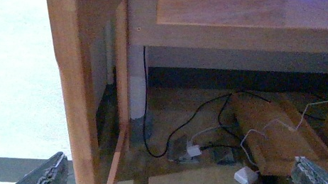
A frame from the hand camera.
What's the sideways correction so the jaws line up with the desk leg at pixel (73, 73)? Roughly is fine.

12 cm left

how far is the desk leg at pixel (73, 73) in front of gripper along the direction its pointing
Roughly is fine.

Approx. 28 cm

